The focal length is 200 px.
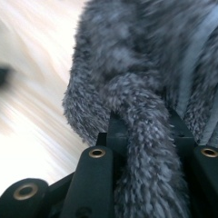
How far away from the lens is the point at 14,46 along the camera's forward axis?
22.2 cm

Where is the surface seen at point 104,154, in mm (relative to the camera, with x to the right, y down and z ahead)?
(-2, 17, 72)

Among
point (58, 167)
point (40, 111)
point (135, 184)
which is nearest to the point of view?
point (135, 184)

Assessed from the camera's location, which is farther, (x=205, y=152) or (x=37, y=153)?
(x=37, y=153)

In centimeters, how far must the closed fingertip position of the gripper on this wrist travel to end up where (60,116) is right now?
9.5

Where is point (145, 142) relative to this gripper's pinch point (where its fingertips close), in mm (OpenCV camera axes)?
(-4, 5, -41)

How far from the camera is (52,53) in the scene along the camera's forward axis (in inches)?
8.51

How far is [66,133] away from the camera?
177mm

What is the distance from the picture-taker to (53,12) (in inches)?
9.60

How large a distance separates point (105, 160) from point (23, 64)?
7.01 inches

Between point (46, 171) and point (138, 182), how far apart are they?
4.74 inches

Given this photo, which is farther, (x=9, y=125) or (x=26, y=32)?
(x=26, y=32)

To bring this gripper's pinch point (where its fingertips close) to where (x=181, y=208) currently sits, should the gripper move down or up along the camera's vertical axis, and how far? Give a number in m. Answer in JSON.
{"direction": "down", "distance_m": 0.024}

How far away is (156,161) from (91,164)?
0.022 m

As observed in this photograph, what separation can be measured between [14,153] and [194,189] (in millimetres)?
152

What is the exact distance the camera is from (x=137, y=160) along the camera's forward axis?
0.068 metres

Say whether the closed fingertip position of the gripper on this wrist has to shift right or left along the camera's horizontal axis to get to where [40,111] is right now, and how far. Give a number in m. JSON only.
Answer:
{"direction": "left", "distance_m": 0.080}

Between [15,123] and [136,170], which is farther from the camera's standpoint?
[15,123]

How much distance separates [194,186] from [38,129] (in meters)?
0.147

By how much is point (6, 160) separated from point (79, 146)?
60 mm

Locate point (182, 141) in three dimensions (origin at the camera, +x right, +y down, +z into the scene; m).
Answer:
(0.028, 0.012, 0.073)

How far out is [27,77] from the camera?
20.4 centimetres

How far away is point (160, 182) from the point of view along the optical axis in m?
0.061

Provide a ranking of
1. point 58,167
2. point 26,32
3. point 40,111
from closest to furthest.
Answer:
1. point 58,167
2. point 40,111
3. point 26,32

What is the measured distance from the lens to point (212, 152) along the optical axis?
70 millimetres

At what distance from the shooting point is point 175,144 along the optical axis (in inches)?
2.90

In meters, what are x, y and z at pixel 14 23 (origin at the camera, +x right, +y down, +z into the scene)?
(-0.109, -0.099, 0.236)
